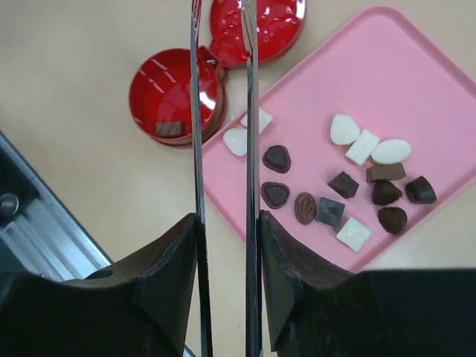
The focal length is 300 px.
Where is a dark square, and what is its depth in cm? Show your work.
Pixel: (329, 213)
Edge pixels: (317, 208), (341, 216)
Size in pixels = sqrt((341 - 317)^2 + (216 - 208)^2) = 25 px
Physical size ≈ 2.6 cm
Depth = focal length * physical size / size in pixels = 300 * 2.6 / 25 = 31.2 cm
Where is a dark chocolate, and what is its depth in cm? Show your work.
Pixel: (420, 193)
Edge pixels: (408, 199), (432, 186)
Size in pixels = sqrt((432 - 408)^2 + (199 - 186)^2) = 27 px
Physical size ≈ 2.6 cm
Depth = focal length * physical size / size in pixels = 300 * 2.6 / 27 = 28.9 cm
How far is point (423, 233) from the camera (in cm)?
31.1
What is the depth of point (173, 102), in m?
0.366
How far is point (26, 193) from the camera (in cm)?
38.3
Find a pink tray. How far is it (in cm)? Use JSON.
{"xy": [377, 72], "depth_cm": 33.5}
